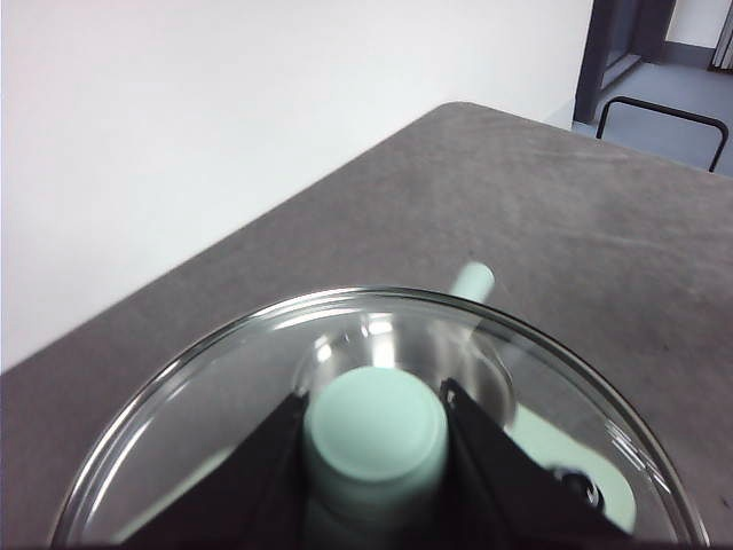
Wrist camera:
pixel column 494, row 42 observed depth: 1052 mm
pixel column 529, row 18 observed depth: 1124 mm
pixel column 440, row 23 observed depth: 895 mm
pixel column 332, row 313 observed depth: 196 mm
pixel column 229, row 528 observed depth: 73 mm
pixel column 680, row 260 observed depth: 641 mm
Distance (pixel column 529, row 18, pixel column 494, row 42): 144 mm
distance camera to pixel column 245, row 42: 627 mm
